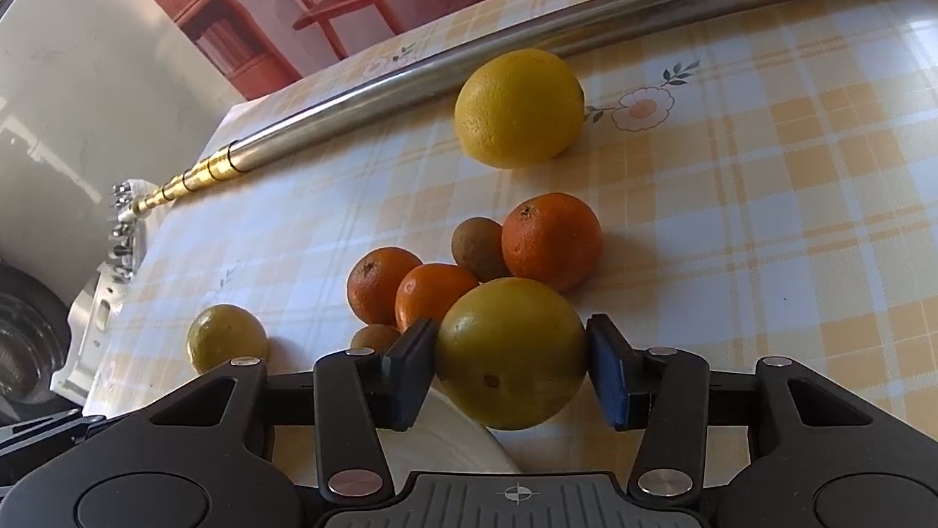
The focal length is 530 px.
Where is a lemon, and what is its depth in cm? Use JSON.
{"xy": [518, 111], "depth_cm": 22.3}
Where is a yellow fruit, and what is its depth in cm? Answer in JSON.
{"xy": [510, 350], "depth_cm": 11.8}
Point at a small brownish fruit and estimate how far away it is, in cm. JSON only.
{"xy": [474, 245], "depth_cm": 21.0}
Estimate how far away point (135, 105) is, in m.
1.047
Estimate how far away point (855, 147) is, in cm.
17.3
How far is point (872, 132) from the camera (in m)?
0.172
